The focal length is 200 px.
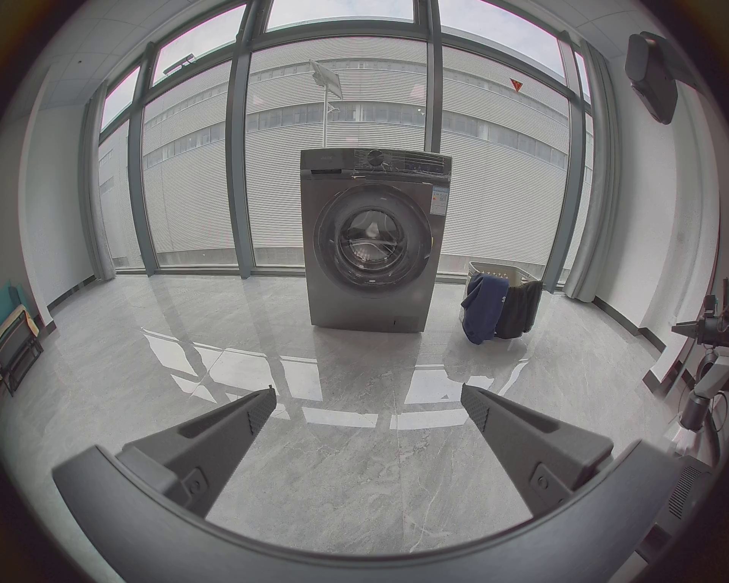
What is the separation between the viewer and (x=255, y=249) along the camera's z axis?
1.624m

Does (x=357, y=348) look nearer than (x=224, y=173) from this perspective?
Yes

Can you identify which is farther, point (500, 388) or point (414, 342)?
point (414, 342)

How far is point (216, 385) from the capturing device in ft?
2.111

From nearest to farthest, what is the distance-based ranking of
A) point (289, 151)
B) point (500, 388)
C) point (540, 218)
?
point (500, 388) < point (289, 151) < point (540, 218)

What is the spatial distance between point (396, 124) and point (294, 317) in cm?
148.4

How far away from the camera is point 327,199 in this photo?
2.380ft

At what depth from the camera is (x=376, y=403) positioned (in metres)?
0.650

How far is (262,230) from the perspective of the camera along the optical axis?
1.544 metres

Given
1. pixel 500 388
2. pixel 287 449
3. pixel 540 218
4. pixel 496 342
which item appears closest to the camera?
pixel 287 449

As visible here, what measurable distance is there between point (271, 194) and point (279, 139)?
1.443 ft

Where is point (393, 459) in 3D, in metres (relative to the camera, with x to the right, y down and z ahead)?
(0.087, 0.496, 0.472)

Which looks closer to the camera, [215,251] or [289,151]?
[289,151]

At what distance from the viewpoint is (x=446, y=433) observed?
0.536 metres

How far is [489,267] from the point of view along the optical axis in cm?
104.6

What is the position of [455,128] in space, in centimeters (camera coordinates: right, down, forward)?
(69.5, -122.3, 114.2)

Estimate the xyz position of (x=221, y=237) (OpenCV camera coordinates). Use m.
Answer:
(-1.295, -0.496, 1.544)

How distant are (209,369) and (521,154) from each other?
254.7cm

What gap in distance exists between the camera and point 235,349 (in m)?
0.838

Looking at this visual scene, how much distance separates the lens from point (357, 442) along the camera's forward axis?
52.0cm

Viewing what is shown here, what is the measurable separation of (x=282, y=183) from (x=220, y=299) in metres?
0.997

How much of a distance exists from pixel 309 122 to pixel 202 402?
1776 millimetres

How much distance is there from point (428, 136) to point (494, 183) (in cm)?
68.0
